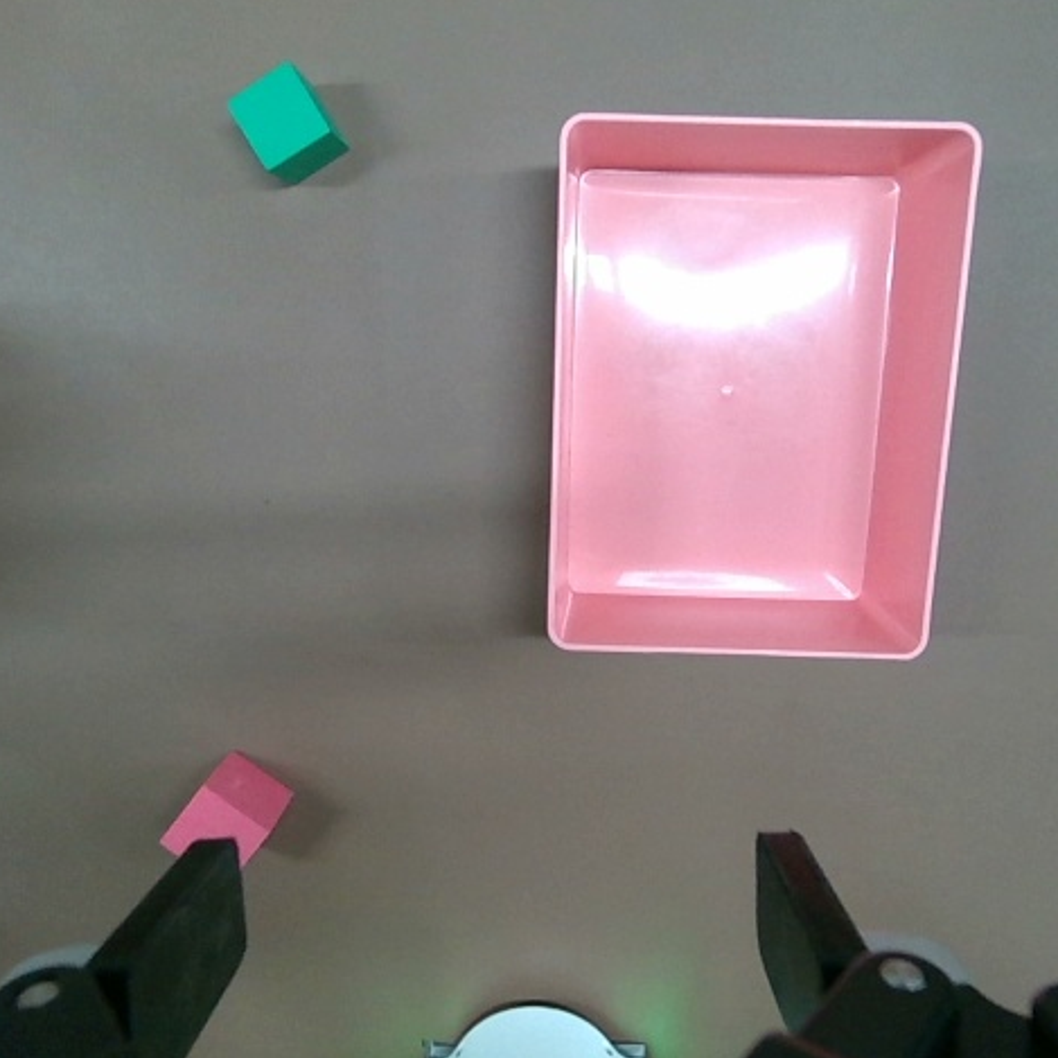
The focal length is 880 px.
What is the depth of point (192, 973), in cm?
12.9
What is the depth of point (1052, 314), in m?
0.60
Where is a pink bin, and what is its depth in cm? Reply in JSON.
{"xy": [765, 271], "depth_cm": 60.4}
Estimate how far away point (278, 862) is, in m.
0.71
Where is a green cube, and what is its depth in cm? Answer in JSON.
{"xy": [278, 113], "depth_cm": 54.6}
